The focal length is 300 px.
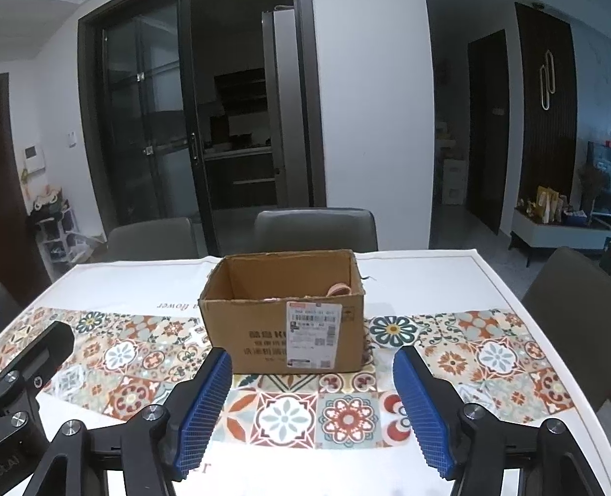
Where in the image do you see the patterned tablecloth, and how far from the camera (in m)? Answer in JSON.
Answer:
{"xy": [347, 417], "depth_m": 0.372}

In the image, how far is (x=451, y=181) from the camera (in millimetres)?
3345

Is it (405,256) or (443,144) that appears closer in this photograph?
(405,256)

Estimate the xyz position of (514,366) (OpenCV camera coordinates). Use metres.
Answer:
(0.358, 0.196, 0.402)

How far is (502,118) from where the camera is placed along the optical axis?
226.8 centimetres

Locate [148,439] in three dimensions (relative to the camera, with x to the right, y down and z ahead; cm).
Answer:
(-4.4, 5.2, 6.3)

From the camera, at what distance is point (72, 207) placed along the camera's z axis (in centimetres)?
175.9

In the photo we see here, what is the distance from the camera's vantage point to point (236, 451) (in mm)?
329

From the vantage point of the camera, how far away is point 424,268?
73.8 cm

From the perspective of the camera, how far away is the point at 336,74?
133.5 cm

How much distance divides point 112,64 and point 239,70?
6.570 ft

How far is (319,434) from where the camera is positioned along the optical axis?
35.0cm

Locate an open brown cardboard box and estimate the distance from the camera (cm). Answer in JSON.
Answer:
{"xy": [283, 321], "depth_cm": 40.6}

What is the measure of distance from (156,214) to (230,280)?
1623mm

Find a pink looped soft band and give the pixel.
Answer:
[340,288]

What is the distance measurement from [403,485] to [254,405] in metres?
0.243

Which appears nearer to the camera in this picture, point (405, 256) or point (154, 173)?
point (405, 256)

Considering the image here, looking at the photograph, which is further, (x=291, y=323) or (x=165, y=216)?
(x=165, y=216)

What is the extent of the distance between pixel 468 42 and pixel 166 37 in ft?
10.414

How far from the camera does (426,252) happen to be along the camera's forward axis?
81.3 cm
